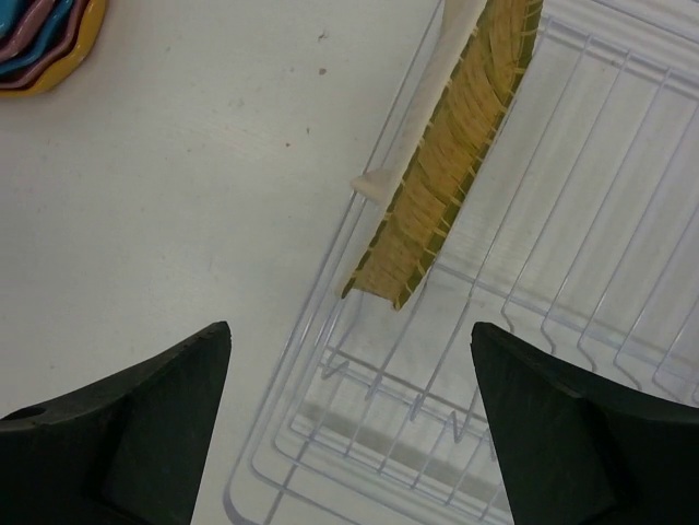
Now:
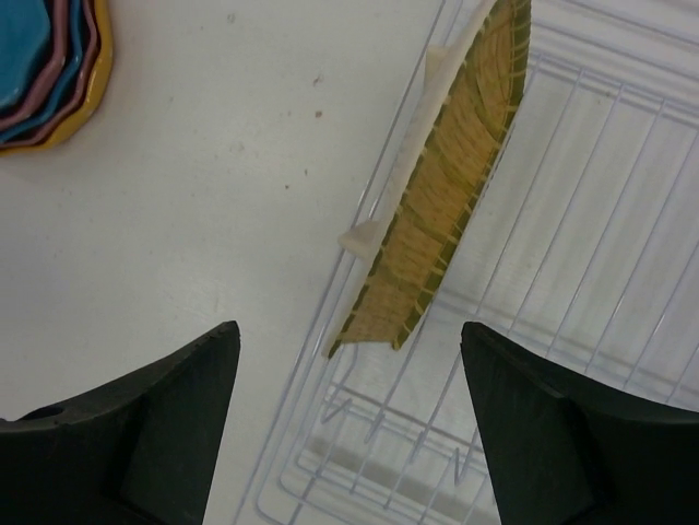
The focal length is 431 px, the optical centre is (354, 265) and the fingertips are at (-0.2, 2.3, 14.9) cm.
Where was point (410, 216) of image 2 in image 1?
[418, 173]
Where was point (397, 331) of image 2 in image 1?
[399, 290]
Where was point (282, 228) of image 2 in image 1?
[282, 187]
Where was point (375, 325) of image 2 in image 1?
[381, 277]
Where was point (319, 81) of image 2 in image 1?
[324, 37]
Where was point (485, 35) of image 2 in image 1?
out of view
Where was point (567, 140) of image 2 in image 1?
[572, 107]
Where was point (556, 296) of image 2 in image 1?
[554, 263]
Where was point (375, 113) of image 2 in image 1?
[381, 72]
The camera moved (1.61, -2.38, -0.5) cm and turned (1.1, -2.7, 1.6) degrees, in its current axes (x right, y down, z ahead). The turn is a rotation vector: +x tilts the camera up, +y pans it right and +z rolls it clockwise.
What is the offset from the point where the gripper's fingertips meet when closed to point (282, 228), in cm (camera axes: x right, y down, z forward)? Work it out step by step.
Match in image 1: (282, 187)
Lens distortion: small
Corrected for the turn = (282, 187) rotated by (-1.1, 2.7, -1.6) degrees = (301, 198)
Shift in y = 198 - 228 = -30 px
Pixels from centre = 198 - 265 = -67 px
Depth = (focal length × move down - pixels from centre × move ahead) / shift = (431 × (-2.38) - (-67) × (-0.5)) / (-30) = (-1025.78 - 33.5) / (-30) = -1059.28 / (-30) = 35.3 cm
Right of the camera = (x - centre x) × depth / focal length = (282 - 354) × 35.3 / 431 = -5.9 cm
Down from the camera = (y - centre y) × depth / focal length = (228 - 265) × 35.3 / 431 = -3.0 cm
Offset = (right, down, depth) - fingertips = (-5.9, -3.0, 35.3) - (-0.2, 2.3, 14.9) = (-5.7, -5.3, 20.4) cm
If I closed now, would that point be between the fingertips? no
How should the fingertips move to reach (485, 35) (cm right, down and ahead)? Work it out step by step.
Match in image 1: out of view, so can't triangulate
Depth by eye ≈ 18.5 cm
Right of the camera = (x - centre x) × depth / focal length = (485 - 354) × 18.5 / 431 = 5.6 cm
Down from the camera = (y - centre y) × depth / focal length = (35 - 265) × 18.5 / 431 = -9.9 cm
Offset = (right, down, depth) - fingertips = (5.6, -9.9, 18.5) - (-0.2, 2.3, 14.9) = (5.8, -12.2, 3.6) cm
If I closed now, would that point be between the fingertips? no
